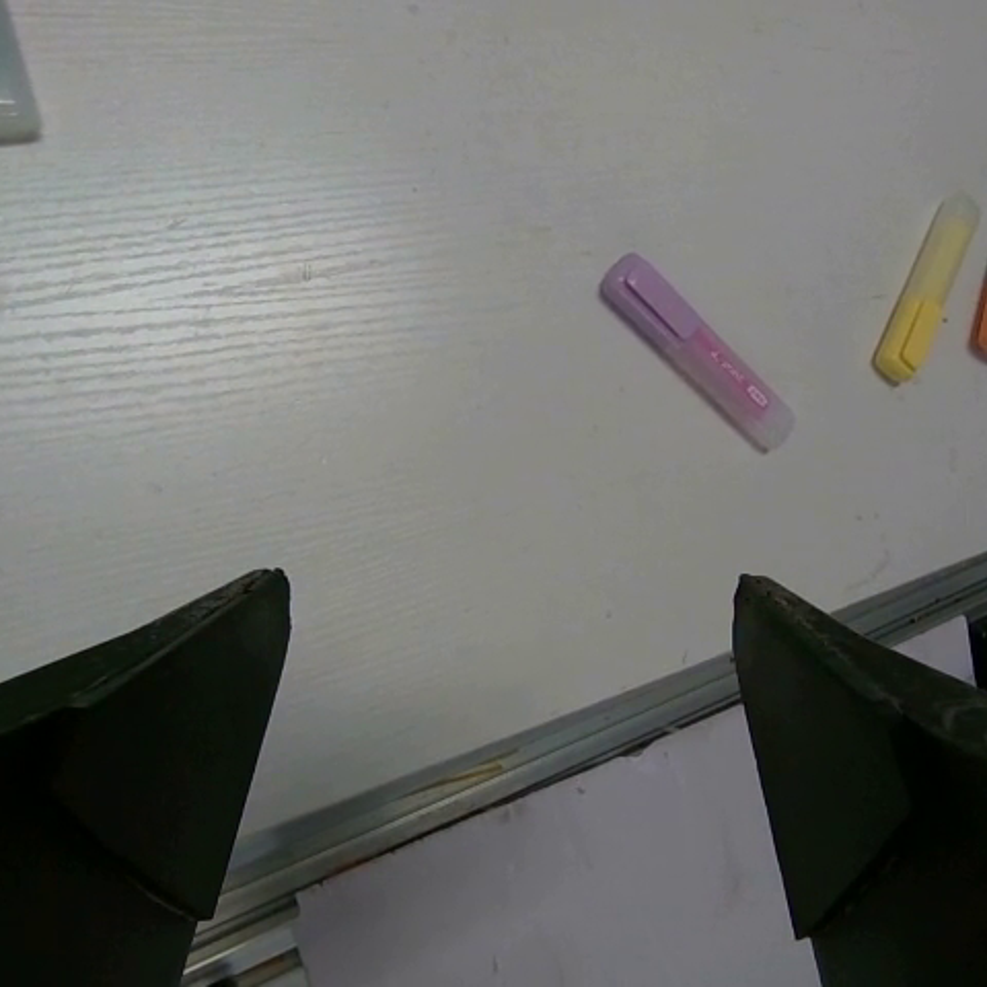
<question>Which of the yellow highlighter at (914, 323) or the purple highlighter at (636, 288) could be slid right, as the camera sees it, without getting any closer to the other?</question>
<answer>the yellow highlighter</answer>
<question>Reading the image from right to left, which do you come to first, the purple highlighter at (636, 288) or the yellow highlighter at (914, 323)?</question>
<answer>the yellow highlighter</answer>
